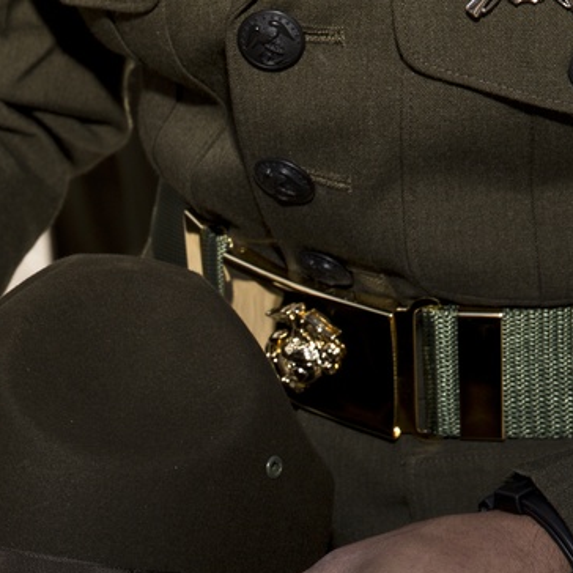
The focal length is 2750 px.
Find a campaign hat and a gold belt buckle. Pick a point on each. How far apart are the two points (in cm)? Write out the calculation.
Campaign hat: pixel (36, 482), depth ≈ 117.2 cm
Gold belt buckle: pixel (372, 358), depth ≈ 123.6 cm
Gap in the image plane ≈ 16.3 cm
Depth gap = 123.6 − 117.2 = 6.4 cm
Distance = √(gap in the image plane² + depth gap²) = √(16.3² + 6.4²) = 17.5 cm
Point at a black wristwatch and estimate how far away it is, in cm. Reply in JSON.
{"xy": [553, 526], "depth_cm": 113.8}
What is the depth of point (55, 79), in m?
1.42
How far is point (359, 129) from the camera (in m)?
1.20
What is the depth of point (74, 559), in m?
1.16
